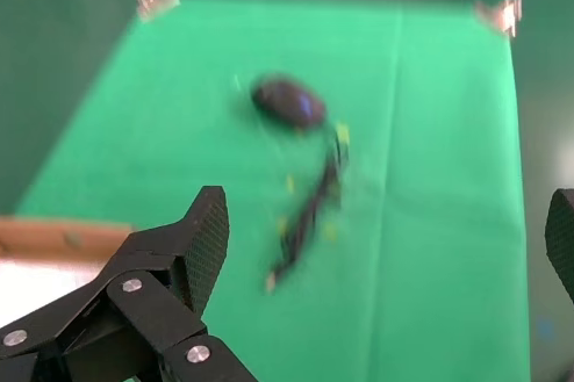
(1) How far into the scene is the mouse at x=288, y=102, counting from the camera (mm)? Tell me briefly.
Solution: The mouse at x=288, y=102 appears at a camera distance of 626 mm.
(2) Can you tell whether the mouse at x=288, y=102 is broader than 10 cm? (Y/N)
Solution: N.
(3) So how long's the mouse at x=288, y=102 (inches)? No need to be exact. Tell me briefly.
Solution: Along its longest axis, the mouse at x=288, y=102 measures 4 in.
